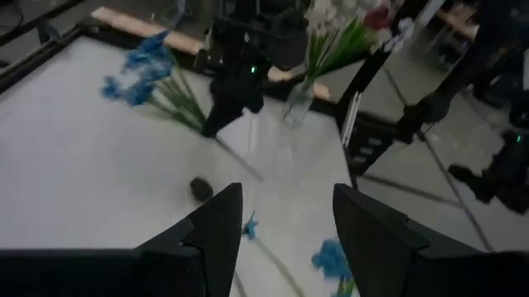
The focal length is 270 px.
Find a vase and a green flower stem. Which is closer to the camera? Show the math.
Vase: pixel (300, 99), depth ≈ 68.1 cm
Green flower stem: pixel (283, 271), depth ≈ 44.0 cm
Comparison: 44.0 < 68.1
Answer: green flower stem
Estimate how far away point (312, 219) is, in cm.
53.2
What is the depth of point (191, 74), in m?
0.72
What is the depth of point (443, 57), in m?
4.78
